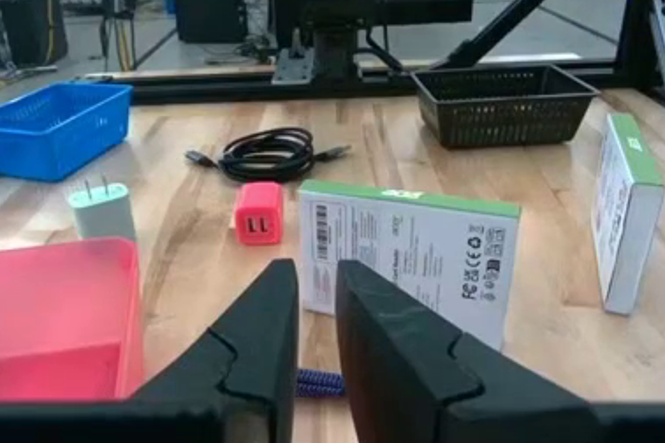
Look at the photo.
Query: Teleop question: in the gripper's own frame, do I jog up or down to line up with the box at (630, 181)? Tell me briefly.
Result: The gripper should go down.
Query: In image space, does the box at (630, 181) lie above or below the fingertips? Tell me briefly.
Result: In the photo, the box at (630, 181) is above the fingertips.
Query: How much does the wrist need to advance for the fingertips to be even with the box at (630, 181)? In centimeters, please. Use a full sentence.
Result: The forward distance from the fingertips along the gripper's axis to the box at (630, 181) is 19.2 cm.
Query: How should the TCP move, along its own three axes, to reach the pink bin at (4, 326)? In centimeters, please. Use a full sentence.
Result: The TCP reaches the pink bin at (4, 326) after a tool-frame translation of 18.0 cm left, 15.6 cm down and 21.7 cm forward.
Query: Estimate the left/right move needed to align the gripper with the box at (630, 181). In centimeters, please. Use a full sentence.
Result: Relative to the jaws, the side-to-side position of the box at (630, 181) is 18.7 cm right.
